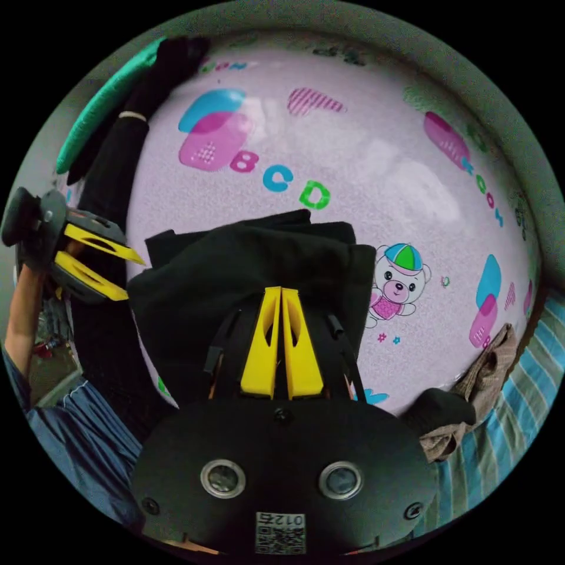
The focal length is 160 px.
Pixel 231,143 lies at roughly 18.5cm from the camera.
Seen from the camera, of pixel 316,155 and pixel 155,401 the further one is pixel 155,401.
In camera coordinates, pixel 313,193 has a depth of 19.3cm.
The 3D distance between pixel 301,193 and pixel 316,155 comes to 6.3cm.
